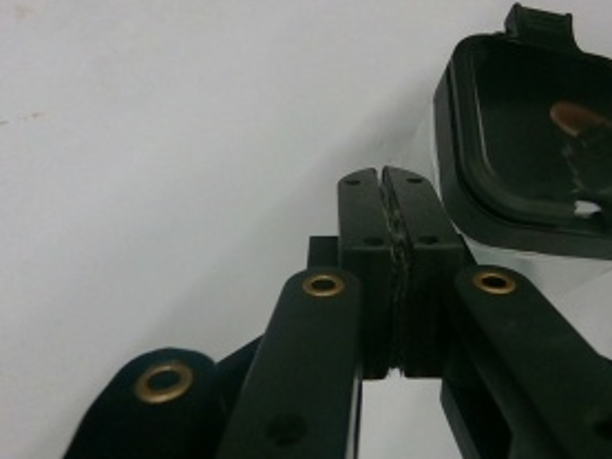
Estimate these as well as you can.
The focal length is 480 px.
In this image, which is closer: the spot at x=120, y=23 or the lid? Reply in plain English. Of the spot at x=120, y=23 and the lid, the one in front from the camera's view is the lid.
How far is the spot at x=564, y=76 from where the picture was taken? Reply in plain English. The z-distance from the camera to the spot at x=564, y=76 is 0.154 meters.
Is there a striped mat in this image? no
